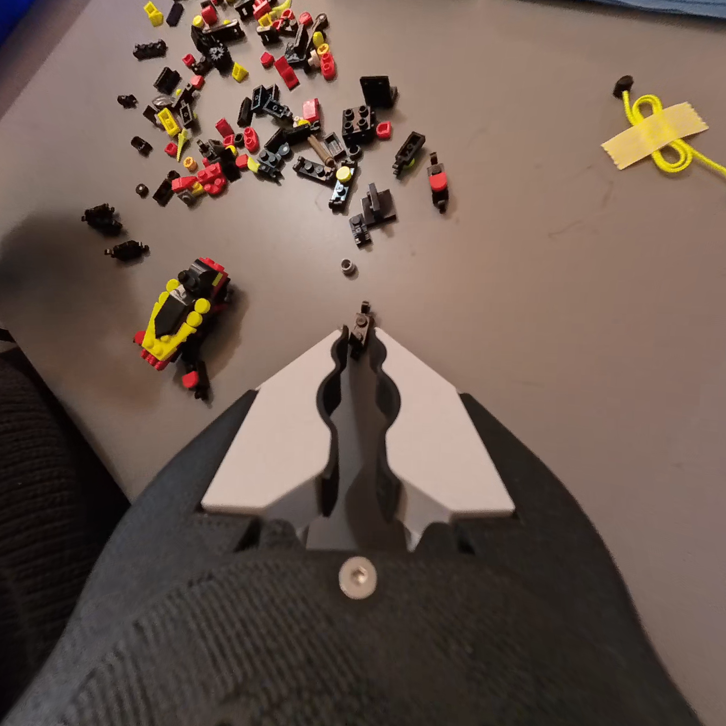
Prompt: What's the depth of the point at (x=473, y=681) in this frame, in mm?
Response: The point at (x=473, y=681) has a depth from the camera of 41 millimeters.

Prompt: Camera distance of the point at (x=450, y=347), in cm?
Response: The camera is separated from the point at (x=450, y=347) by 14.6 centimeters.

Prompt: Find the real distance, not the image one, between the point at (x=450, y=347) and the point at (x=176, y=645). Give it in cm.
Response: A straight line from the point at (x=450, y=347) to the point at (x=176, y=645) would be 13.0 centimeters long.

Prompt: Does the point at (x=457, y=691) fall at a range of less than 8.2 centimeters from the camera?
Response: yes

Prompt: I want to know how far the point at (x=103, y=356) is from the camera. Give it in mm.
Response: Relative to the camera, the point at (x=103, y=356) sits at a depth of 204 millimeters.

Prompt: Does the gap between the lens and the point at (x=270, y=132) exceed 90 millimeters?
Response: yes

